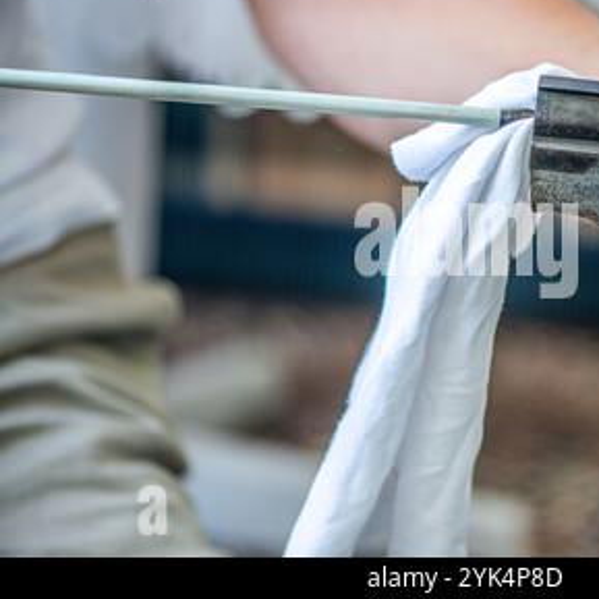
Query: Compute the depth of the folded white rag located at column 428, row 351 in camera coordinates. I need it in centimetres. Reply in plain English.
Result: From the lens, the folded white rag located at column 428, row 351 is about 109.9 cm away.
